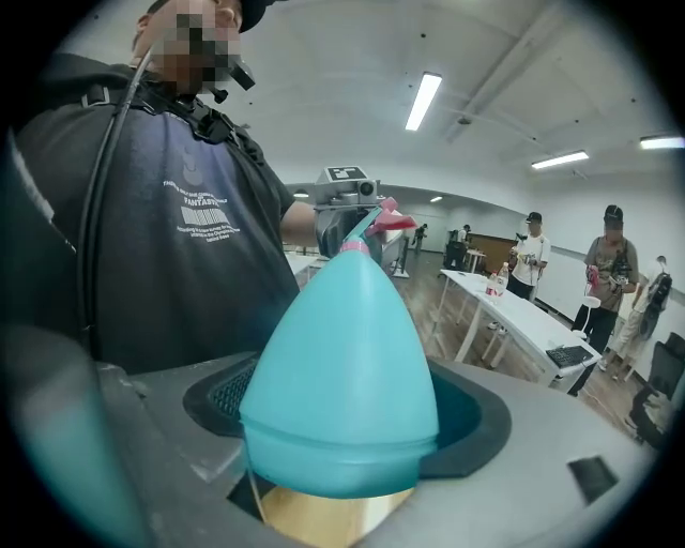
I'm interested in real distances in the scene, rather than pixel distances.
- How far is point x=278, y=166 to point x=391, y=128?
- 2.79 m.
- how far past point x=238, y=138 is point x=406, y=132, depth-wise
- 2.58 m.
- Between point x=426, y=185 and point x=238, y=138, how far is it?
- 4.23 m.
